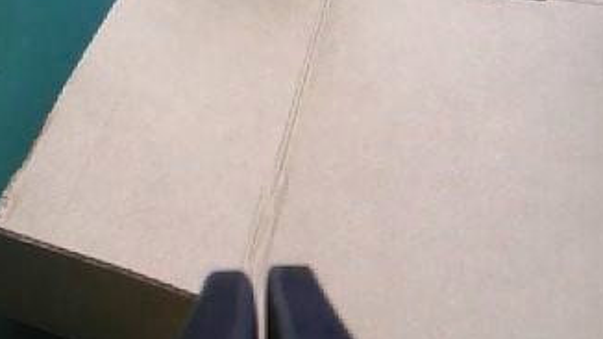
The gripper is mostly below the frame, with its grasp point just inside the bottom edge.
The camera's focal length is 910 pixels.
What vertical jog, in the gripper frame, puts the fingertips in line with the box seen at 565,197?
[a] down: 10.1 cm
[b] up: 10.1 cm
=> a
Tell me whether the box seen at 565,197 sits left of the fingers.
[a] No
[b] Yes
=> a
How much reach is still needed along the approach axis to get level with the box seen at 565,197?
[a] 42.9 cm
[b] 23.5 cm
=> b
